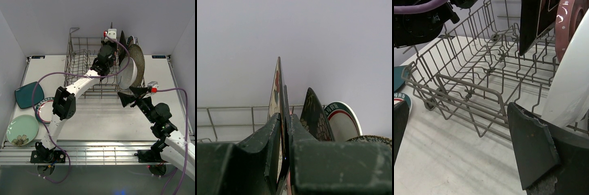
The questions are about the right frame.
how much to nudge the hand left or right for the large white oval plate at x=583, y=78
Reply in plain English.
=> To line the gripper up with the large white oval plate at x=583, y=78, it needs to move 11.7 centimeters right.
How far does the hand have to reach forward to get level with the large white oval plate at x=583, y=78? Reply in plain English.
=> In the gripper's forward direction, the gap from the tips to the large white oval plate at x=583, y=78 measures 3.3 centimeters.
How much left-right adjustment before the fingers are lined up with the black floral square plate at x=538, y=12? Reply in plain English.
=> With respect to the gripper tips, the lateral displacement of the black floral square plate at x=538, y=12 is 14.5 centimeters right.
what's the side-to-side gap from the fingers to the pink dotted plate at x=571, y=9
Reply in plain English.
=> For the fingers to line up with the pink dotted plate at x=571, y=9, the hand should shift 22.5 centimeters right.
